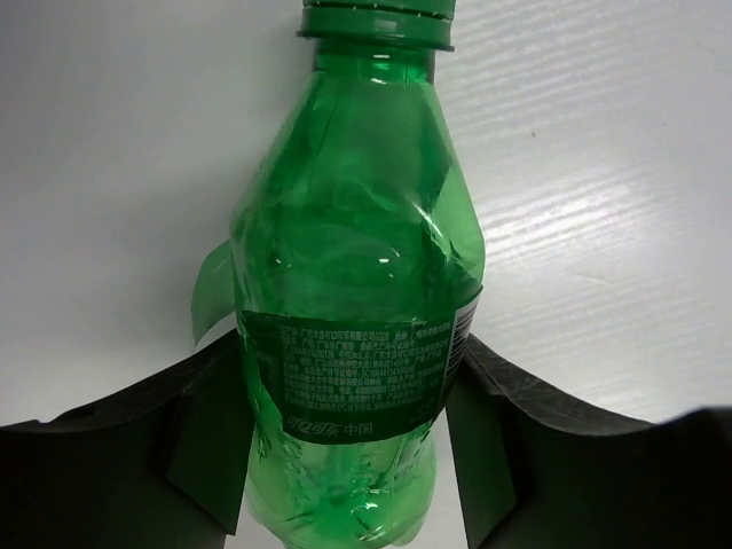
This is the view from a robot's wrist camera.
Tell me by how much the surface at (345, 517) is farther from the camera than the green bottle at (354, 263). Use centimetres. Just the number. 2.7
If I'm looking through this camera, how far away is the surface at (25, 39)? Use centimetres. Just the number. 12.5
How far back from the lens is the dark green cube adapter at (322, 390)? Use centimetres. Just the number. not in view
what depth is the surface at (604, 24) at
Use centimetres. Just the number. 12.4
